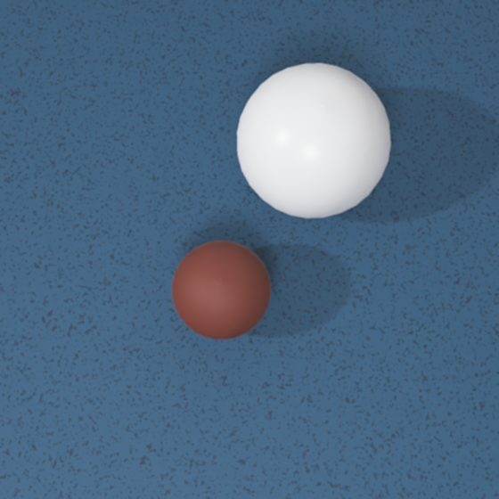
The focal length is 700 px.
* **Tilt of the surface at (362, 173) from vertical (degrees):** 34
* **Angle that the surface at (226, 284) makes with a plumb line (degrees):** 81
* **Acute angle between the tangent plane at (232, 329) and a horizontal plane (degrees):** 64
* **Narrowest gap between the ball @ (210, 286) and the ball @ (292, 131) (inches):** 0.8
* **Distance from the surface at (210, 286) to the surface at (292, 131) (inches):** 2.7
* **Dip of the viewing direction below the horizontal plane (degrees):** 77
